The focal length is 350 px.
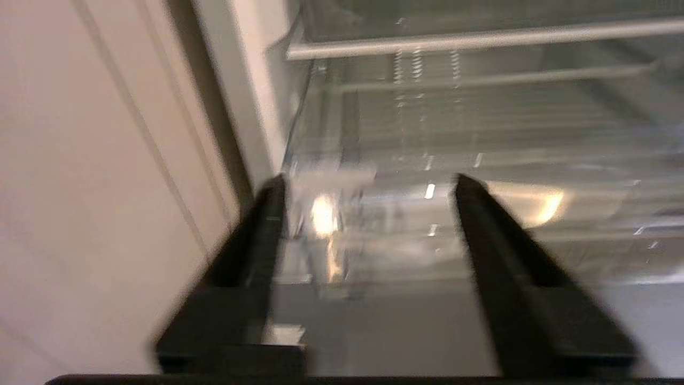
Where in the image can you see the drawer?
(400, 235)

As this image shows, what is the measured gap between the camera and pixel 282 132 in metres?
0.332

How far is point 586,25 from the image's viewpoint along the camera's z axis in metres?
0.242

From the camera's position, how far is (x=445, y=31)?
0.264m

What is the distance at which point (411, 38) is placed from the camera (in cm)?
26.6
